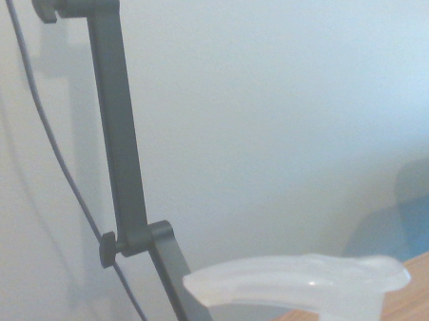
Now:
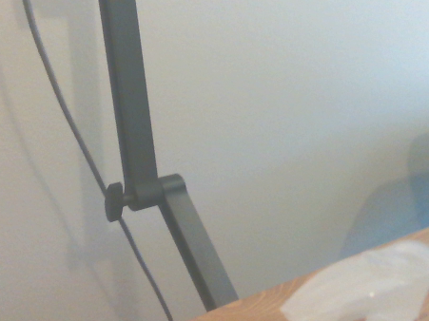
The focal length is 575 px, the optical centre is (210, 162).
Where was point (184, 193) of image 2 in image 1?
[171, 238]
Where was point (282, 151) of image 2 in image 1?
[271, 186]
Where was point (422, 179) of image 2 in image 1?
[411, 206]
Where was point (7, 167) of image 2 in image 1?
[12, 213]
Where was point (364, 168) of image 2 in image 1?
[352, 198]
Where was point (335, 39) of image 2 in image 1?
[318, 82]
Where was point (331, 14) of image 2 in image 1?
[314, 60]
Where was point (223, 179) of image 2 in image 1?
[214, 215]
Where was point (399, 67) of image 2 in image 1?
[383, 104]
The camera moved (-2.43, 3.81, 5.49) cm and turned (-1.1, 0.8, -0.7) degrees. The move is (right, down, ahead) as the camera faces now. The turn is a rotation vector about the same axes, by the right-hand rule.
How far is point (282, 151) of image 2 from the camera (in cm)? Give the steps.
Match in image 1: (271, 186)
Lens distortion: small
Corrected for the turn = (271, 186) rotated by (1.1, -0.8, 0.7) degrees = (263, 176)
Disparity in y = 176 - 151 = 25 px
Pixels from centre = 176 - 162 = 14 px
Depth = (focal length * move down - pixels from centre * move ahead) / disparity = (575 * 3.81 - 14 * 5.49) / 25 = (2190.75 - 76.86) / 25 = 2113.89 / 25 = 84.6 cm
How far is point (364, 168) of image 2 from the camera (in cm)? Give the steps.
Match in image 1: (352, 198)
Lens distortion: small
Corrected for the turn = (352, 198) rotated by (1.1, -0.8, 0.7) degrees = (343, 189)
Disparity in x = 343 - 364 = -21 px
Pixels from centre = 343 - 210 = 133 px
Depth = (focal length * move right - pixels from centre * move ahead) / disparity = (575 * (-2.43) - 133 * 5.49) / (-21) = (-1397.25 - 730.17) / (-21) = -2127.42 / (-21) = 101.3 cm
